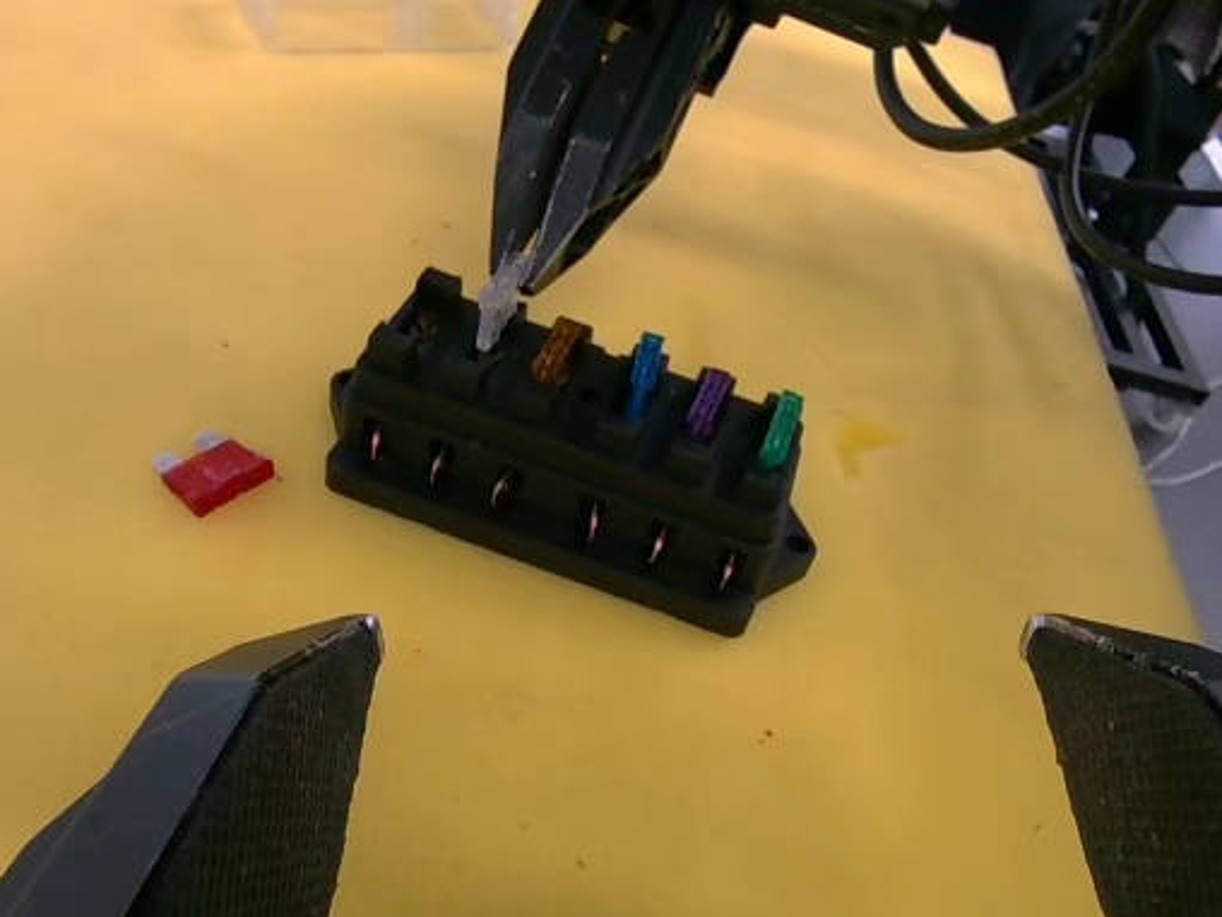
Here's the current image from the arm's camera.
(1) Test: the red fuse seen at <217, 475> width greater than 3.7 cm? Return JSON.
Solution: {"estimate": false}
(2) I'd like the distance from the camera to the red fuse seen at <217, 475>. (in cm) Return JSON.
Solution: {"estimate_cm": 19.7}
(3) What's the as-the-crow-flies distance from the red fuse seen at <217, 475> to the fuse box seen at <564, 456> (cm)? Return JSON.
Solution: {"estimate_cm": 7.3}
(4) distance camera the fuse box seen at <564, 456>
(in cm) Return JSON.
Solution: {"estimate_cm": 18.8}
